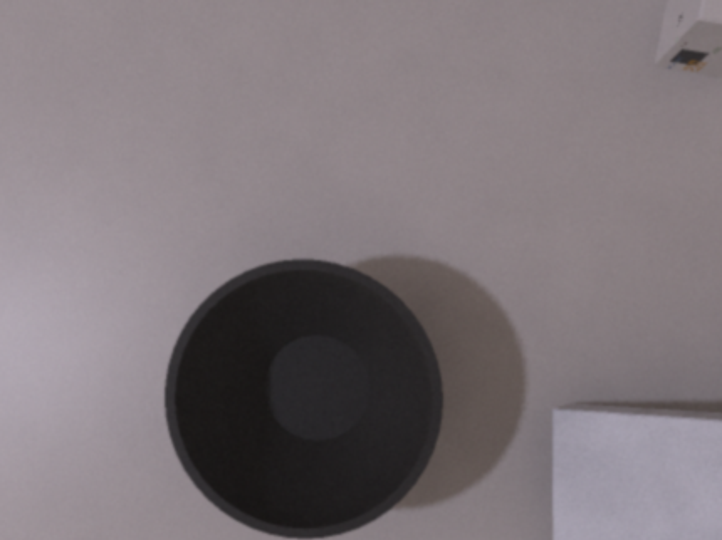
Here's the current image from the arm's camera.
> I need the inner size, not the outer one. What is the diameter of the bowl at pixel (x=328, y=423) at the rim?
approx. 0.07 m
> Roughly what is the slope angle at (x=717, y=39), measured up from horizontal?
approx. 90°
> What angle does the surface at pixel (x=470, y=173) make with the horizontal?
approx. 0°
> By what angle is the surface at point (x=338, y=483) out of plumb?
approx. 35°
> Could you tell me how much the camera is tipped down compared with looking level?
approx. 85°
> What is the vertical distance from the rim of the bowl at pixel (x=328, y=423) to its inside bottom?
approx. 0.03 m
